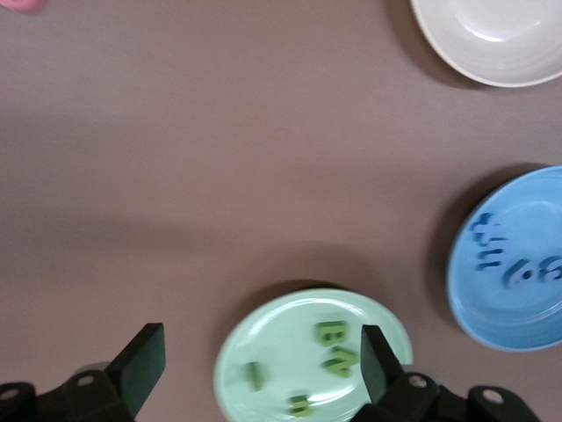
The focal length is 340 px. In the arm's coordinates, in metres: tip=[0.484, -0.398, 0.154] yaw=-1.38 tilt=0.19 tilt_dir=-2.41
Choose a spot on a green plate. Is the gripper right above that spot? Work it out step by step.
Green plate: pixel (276, 338)
Spot straight below the gripper: (255, 237)
Offset right in the image ≈ 0.016 m
Offset up in the image ≈ -0.110 m
Image right, in the arm's axes = (cos(yaw), sin(yaw)) = (cos(-1.38), sin(-1.38)) = (0.190, -0.982)
Image up, in the arm's axes = (-sin(yaw), cos(yaw)) = (0.982, 0.190)
Move = offset right × image right + offset up × image up = 0.016 × (0.190, -0.982) + (-0.110) × (0.982, 0.190) = (-0.105, -0.037) m
Target = tip + move = (0.484, -0.398) + (-0.105, -0.037) = (0.379, -0.435) m
Distance to move = √((-0.105)² + (-0.037)²) = 0.111 m
Lined up (within 0.02 m)? 0.111 ≥ 0.02, so no
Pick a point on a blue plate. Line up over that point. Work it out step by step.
Blue plate: pixel (504, 277)
Spot straight below the gripper: (255, 237)
Offset right in the image ≈ 0.259 m
Offset up in the image ≈ -0.057 m
Image right, in the arm's axes = (cos(yaw), sin(yaw)) = (cos(-1.38), sin(-1.38)) = (0.190, -0.982)
Image up, in the arm's axes = (-sin(yaw), cos(yaw)) = (0.982, 0.190)
Move = offset right × image right + offset up × image up = 0.259 × (0.190, -0.982) + (-0.057) × (0.982, 0.190) = (-0.007, -0.265) m
Target = tip + move = (0.484, -0.398) + (-0.007, -0.265) = (0.477, -0.663) m
Distance to move = √((-0.007)² + (-0.265)²) = 0.265 m
Lined up already (within 0.02 m)? 0.265 ≥ 0.02, so no
